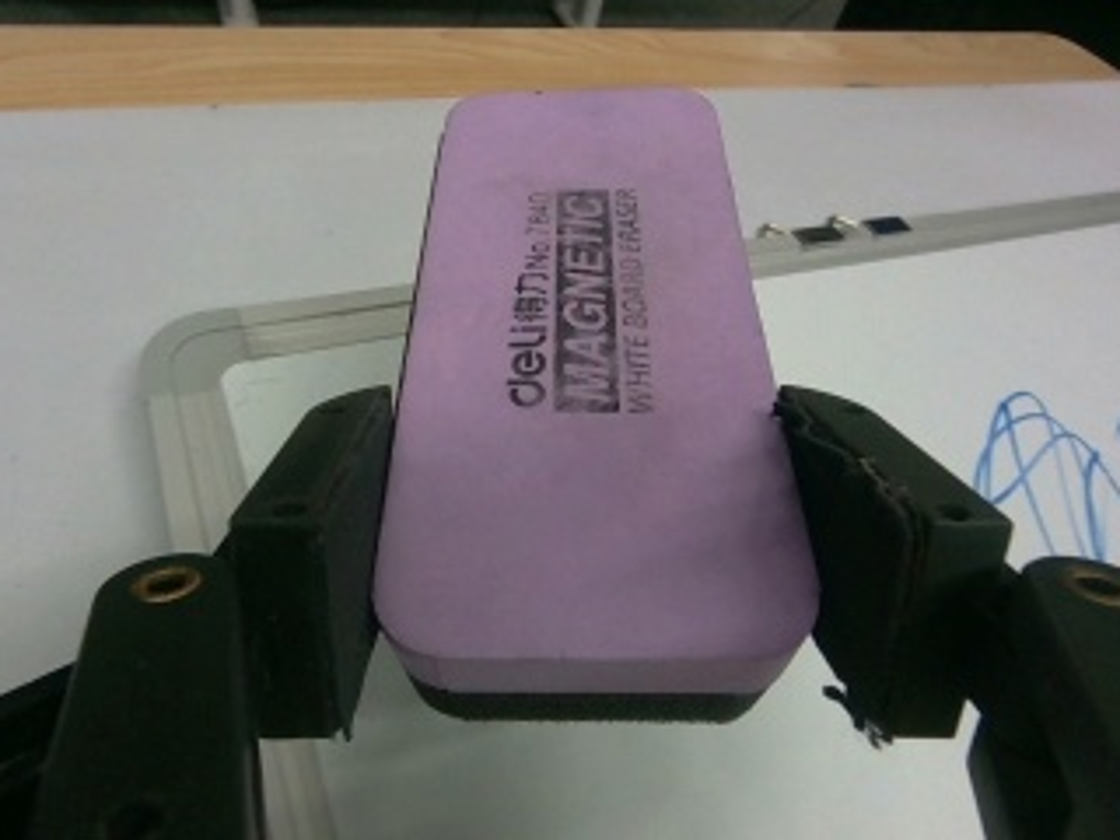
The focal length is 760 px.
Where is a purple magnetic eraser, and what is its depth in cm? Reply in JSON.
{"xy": [596, 568], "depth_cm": 7.9}
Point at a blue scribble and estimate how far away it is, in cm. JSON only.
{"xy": [1086, 498], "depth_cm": 21.2}
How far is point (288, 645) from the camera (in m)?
0.07
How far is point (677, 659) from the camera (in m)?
0.07
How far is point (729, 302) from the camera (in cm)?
9.9
